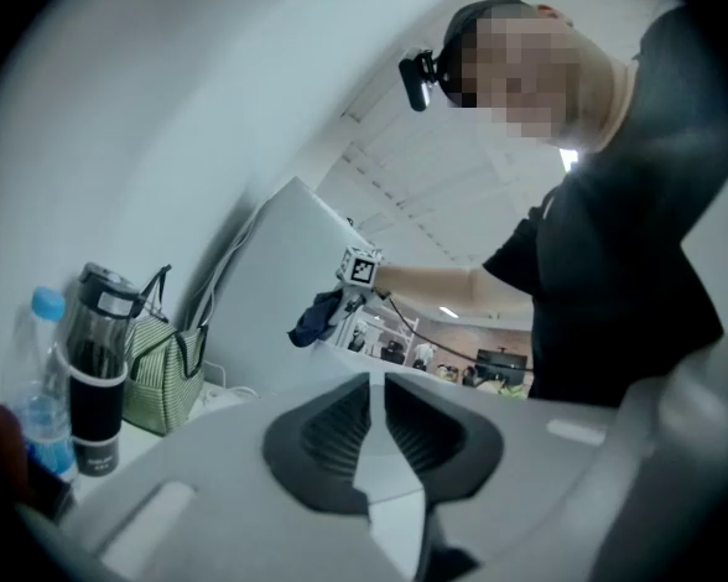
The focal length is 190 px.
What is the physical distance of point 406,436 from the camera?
84 mm

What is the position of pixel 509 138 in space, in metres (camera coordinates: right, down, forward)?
(1.392, -1.445, 1.173)

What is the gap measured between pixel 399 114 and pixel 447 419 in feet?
7.660

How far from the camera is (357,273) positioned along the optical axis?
41.2cm

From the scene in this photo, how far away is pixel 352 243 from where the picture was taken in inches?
31.72

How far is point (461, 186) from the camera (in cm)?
227.2

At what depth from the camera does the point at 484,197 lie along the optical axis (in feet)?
7.469

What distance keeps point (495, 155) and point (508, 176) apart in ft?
1.237

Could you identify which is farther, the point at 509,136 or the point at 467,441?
the point at 509,136

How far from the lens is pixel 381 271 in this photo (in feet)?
1.428

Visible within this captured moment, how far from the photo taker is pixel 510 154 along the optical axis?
134.9cm

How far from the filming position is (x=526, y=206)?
1.974 metres

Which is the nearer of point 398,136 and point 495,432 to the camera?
point 495,432

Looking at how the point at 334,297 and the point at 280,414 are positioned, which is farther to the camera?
the point at 334,297

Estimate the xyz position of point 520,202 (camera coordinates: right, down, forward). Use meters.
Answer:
(2.178, -1.208, 1.971)

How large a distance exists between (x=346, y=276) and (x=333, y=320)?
11.1cm

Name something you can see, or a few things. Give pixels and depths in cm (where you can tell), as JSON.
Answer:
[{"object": "distant cloth", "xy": [317, 320], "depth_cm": 43.5}, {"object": "microwave", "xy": [275, 265]}]

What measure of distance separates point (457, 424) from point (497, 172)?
8.850 feet
